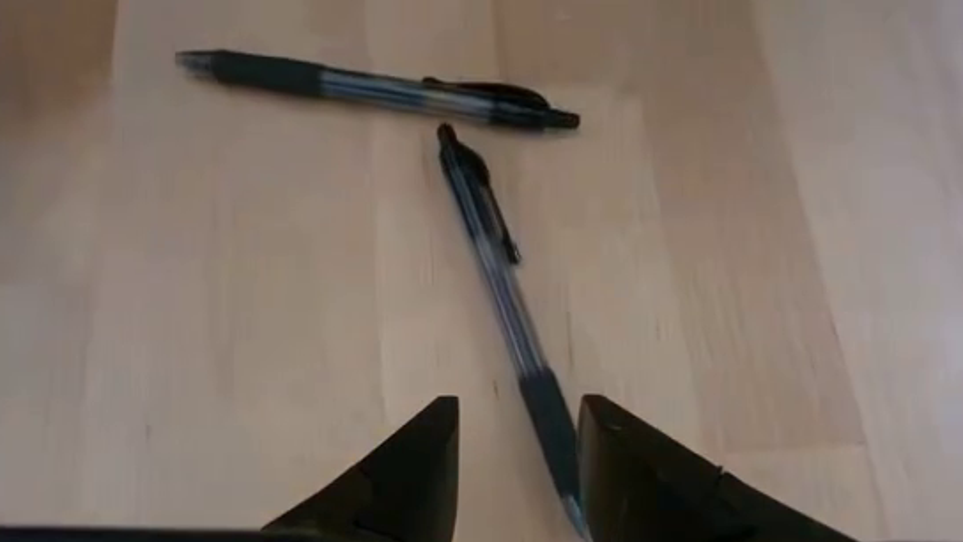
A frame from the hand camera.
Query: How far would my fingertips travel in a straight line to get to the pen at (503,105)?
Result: around 0.127 meters
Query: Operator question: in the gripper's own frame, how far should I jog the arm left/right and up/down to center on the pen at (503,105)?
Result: right by 0.003 meters / up by 0.059 meters
